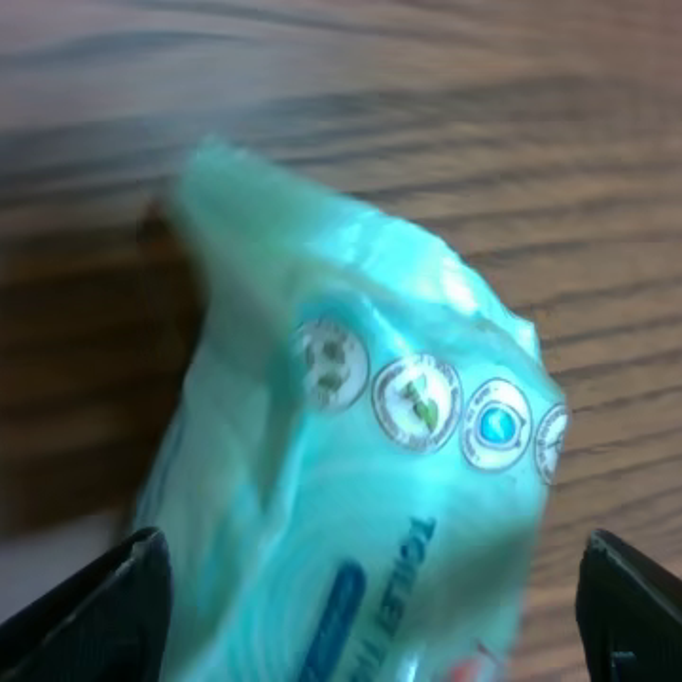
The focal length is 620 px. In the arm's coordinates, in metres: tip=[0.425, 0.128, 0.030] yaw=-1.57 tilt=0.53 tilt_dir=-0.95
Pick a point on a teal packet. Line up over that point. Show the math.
Teal packet: pixel (343, 499)
Spot straight below the gripper: (372, 564)
Error right in the image ≈ -0.009 m
Error up in the image ≈ 0.016 m
Image right, in the arm's axes = (cos(yaw), sin(yaw)) = (cos(-1.57), sin(-1.57)) = (0.001, -1.000)
Image up, in the arm's axes = (-sin(yaw), cos(yaw)) = (1.000, 0.001)
Move = error right × image right + error up × image up = -0.009 × (0.001, -1.000) + 0.016 × (1.000, 0.001) = (0.016, 0.009) m
Goal = tip + move = (0.425, 0.128) + (0.016, 0.009) = (0.441, 0.137) m
Length of the move = √(0.016² + 0.009²) = 0.018 m
Already lined up (within 0.02 m)? 0.018 < 0.02, so yes
